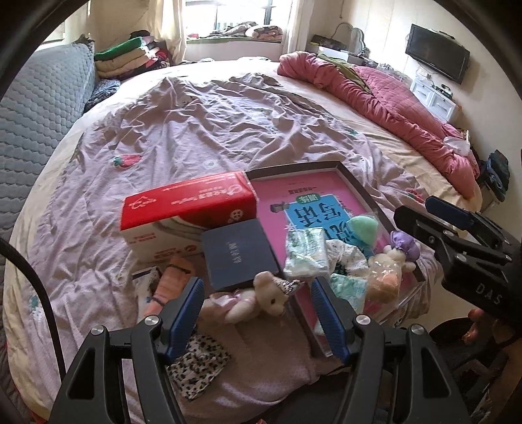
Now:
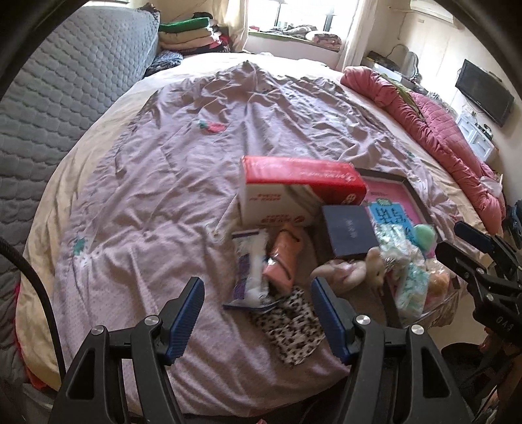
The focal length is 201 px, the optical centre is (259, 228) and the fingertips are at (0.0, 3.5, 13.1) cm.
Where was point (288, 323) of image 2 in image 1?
[180, 359]
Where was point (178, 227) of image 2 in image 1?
[95, 274]
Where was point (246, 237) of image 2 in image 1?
[141, 277]
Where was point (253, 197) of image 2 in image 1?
[131, 241]
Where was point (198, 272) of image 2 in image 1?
[109, 315]
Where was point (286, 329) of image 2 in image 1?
[178, 365]
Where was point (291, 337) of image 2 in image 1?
[183, 373]
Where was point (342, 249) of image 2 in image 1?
[223, 279]
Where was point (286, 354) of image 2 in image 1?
[182, 388]
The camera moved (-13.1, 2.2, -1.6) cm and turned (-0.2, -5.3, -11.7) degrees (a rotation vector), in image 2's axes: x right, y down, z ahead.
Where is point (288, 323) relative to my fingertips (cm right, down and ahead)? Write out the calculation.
Match in image 1: (180, 359)
Lens distortion: too large to triangulate
Depth by eye: about 20.0 cm
Right of the camera: about 3.2 cm
Down from the camera: about 10.4 cm
From the fingertips = (right, down, depth) - fingertips = (3.2, 10.4, 20.0) - (0.0, 3.5, 13.1) = (3.2, 6.9, 6.9) cm
If I closed now, would that point be between the fingertips? no
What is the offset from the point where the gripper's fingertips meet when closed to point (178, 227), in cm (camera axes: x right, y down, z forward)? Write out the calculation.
Match in image 1: (95, 274)
Lens distortion: too large to triangulate
Depth by eye: about 26.9 cm
Right of the camera: about -11.5 cm
Down from the camera: about -0.1 cm
From the fingertips = (right, down, depth) - fingertips = (-11.5, -0.1, 26.9) - (0.0, 3.5, 13.1) = (-11.5, -3.6, 13.8) cm
If I closed now, would that point be between the fingertips? no
